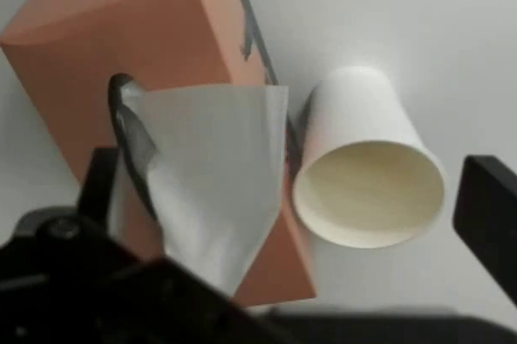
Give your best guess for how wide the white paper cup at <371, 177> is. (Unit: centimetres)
The breadth of the white paper cup at <371, 177> is about 8.5 centimetres.
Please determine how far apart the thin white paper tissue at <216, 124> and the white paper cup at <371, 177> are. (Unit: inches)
Straight-line distance, the thin white paper tissue at <216, 124> to the white paper cup at <371, 177>: 6.3 inches.
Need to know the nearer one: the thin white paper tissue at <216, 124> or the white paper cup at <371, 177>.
Of the thin white paper tissue at <216, 124> and the white paper cup at <371, 177>, the camera is closer to the thin white paper tissue.
